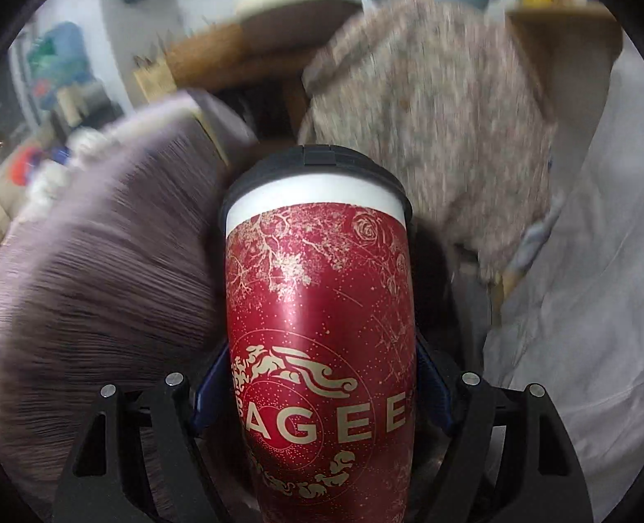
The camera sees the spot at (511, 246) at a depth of 506 mm.
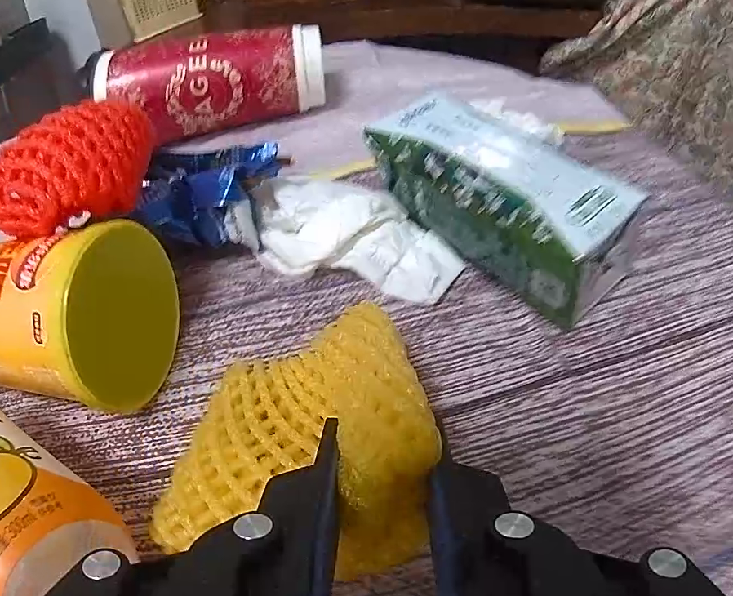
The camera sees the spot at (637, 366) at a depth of 162 mm.
